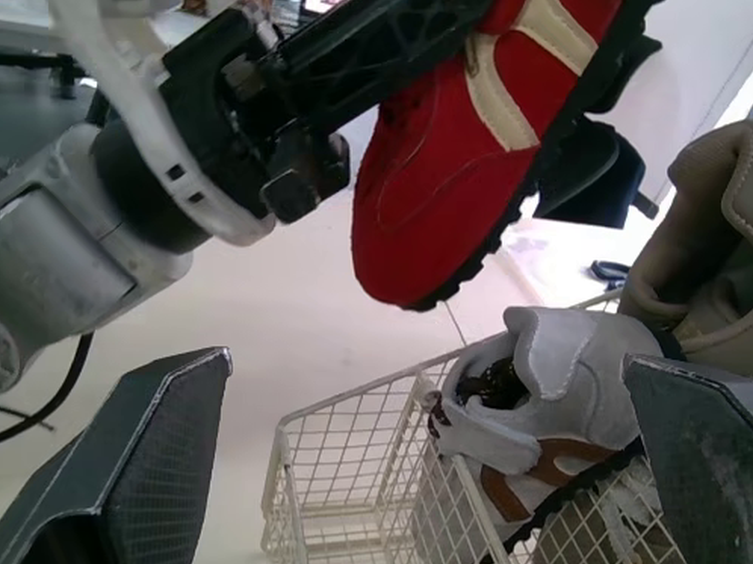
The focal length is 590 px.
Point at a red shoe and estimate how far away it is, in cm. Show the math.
Pixel: (463, 144)
Edges: (425, 75), (549, 161)
Span in pixels = √((549 − 425)² + (161 − 75)²) = 151 px
Real span ≈ 4.2 cm
Depth = focal length × real span ÷ span in pixels = 590 × 4.2 ÷ 151 = 16.4 cm
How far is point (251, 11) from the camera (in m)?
0.158
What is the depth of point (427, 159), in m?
0.163
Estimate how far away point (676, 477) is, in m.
0.085
